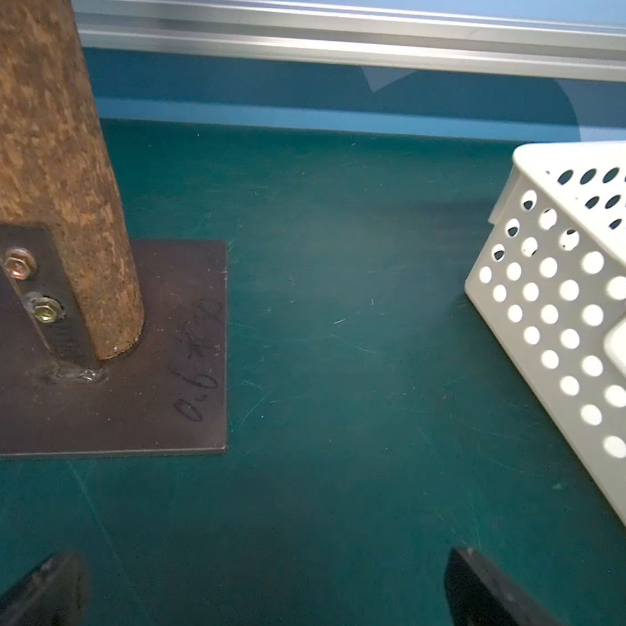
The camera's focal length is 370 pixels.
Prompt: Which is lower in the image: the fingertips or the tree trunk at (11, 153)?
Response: In the image, the fingertips appear lower than the tree trunk at (11, 153).

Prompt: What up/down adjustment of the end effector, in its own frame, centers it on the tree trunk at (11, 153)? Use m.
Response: The TCP, moving up or down in the gripper's own frame to center on the tree trunk at (11, 153), needs to go 0.085 m up.

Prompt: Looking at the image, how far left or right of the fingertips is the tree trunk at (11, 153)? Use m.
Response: The horizontal offset in the image from the tool tip to the tree trunk at (11, 153) is 0.072 m to the left.

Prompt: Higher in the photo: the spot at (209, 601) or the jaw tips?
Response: The jaw tips are higher in the photo.

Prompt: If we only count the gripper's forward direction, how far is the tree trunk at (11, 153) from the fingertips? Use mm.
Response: Along where the gripper points, the separation between its tips and the tree trunk at (11, 153) is 55 mm.

